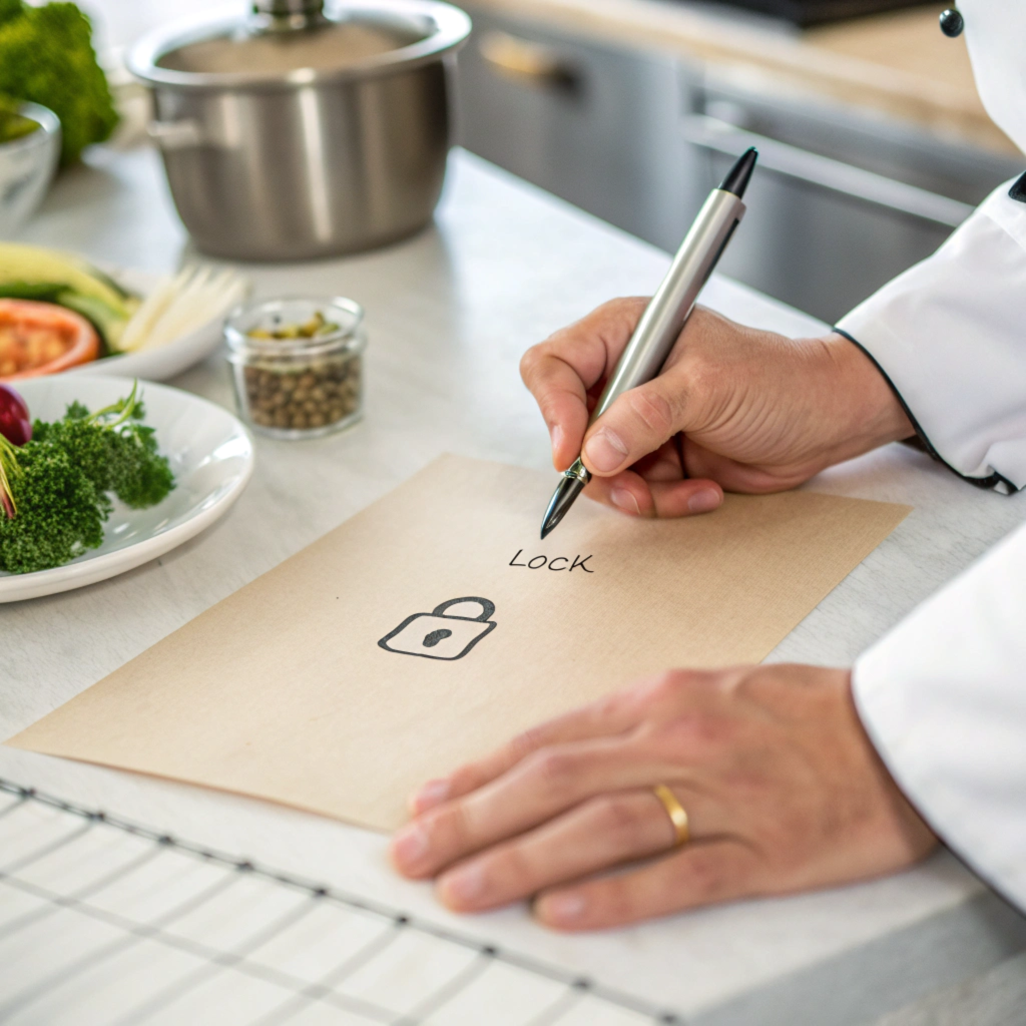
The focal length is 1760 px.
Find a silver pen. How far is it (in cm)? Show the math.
Location: (665, 313)
Endpoints: (542, 535), (754, 150)
Size in the image = √((754 - 542)² + (535 - 150)²) = 440 px
Physical size ≈ 14.7 cm
Depth = focal length · physical size / size in the image = 1760 · 14.7 / 440 = 58.8 cm
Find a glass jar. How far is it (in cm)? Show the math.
Location: (298, 366)
Endpoints: (268, 301), (329, 433)
Size in the image = √((329 - 268)² + (433 - 301)²) = 145 px
Physical size ≈ 5.4 cm
Depth = focal length · physical size / size in the image = 1760 · 5.4 / 145 = 65.5 cm
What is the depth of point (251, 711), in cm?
50.2
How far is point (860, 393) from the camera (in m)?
0.600
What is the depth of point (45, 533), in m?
0.546
